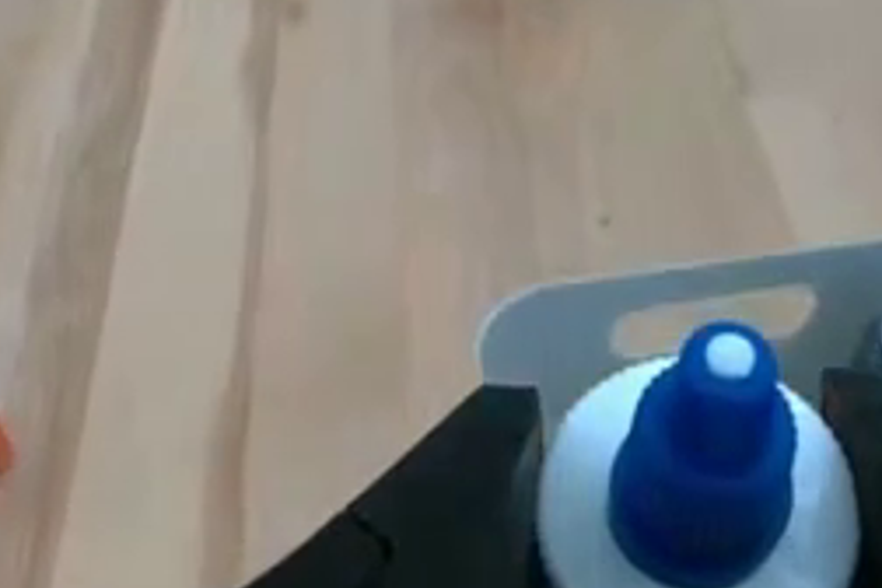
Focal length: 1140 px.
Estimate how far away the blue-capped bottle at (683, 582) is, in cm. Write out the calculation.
Real size ≈ 2.4 cm
Edge pixels: (545, 579), (846, 586)
Size in the image = √((846 - 545)² + (586 - 579)²) = 301 px
Depth = focal length × real size / size in the image = 1140 × 2.4 / 301 = 9.1 cm
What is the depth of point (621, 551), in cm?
9.1
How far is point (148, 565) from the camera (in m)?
0.301
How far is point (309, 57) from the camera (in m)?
0.457
